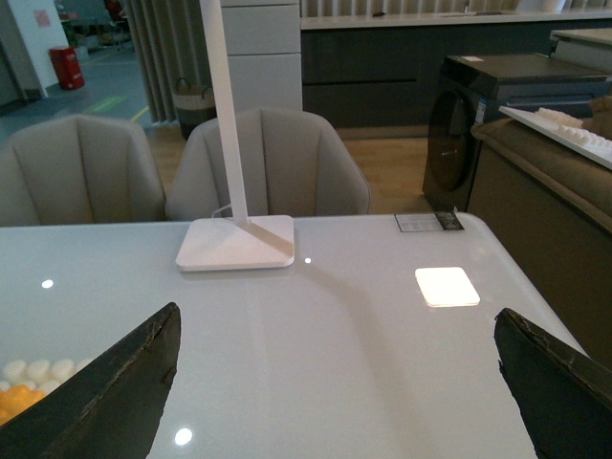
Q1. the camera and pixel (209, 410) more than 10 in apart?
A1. Yes

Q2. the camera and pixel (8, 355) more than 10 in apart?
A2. Yes

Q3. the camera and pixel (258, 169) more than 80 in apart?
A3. No

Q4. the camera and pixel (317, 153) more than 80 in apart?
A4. No

